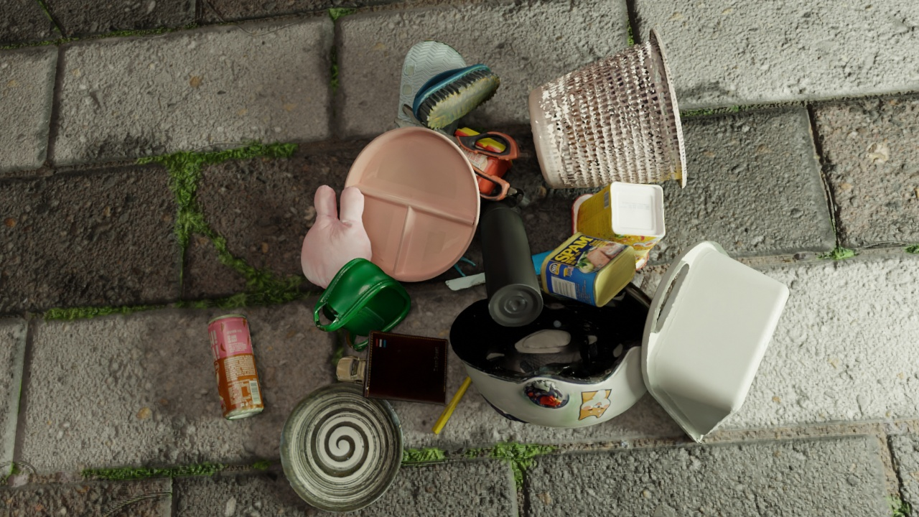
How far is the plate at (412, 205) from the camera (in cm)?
98.4
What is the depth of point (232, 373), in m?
0.939
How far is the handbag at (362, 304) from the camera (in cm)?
94.1
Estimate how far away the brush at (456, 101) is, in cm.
96.7
